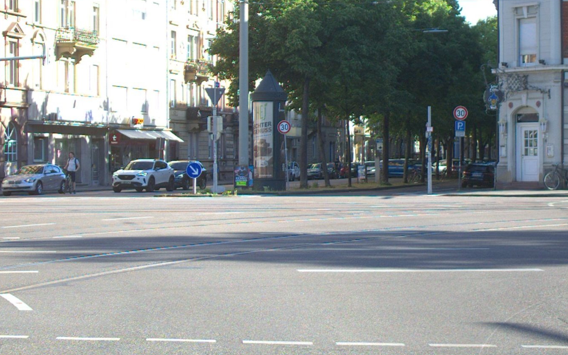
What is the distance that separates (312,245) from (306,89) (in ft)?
178

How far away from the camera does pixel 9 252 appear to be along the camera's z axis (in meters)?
19.4

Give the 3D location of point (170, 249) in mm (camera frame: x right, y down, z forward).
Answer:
(-1583, 992, 20279)

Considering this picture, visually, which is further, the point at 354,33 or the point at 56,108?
the point at 56,108

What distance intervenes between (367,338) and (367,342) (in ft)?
0.74

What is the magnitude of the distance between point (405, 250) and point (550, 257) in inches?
79.3

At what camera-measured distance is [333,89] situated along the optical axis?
244ft

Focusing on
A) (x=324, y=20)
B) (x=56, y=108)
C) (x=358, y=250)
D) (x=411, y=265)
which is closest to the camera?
(x=411, y=265)

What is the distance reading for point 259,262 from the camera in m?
18.0

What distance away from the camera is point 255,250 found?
19837mm

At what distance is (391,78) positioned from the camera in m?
69.9

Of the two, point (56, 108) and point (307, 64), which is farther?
point (56, 108)

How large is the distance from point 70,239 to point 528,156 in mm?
39683

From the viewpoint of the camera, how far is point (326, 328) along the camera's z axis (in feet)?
38.9

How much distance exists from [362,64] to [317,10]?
3.35 meters

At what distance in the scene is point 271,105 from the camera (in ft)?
214

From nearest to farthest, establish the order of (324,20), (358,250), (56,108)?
1. (358,250)
2. (324,20)
3. (56,108)

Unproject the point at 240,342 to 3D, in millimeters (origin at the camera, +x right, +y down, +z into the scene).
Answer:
(-325, 1234, 10903)

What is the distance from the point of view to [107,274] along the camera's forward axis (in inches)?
638

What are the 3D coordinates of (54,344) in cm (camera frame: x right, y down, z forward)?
(-167, 121, 1052)

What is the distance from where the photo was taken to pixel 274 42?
226 ft

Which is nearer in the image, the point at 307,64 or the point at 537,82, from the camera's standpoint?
the point at 537,82

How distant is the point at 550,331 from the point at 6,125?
6299cm
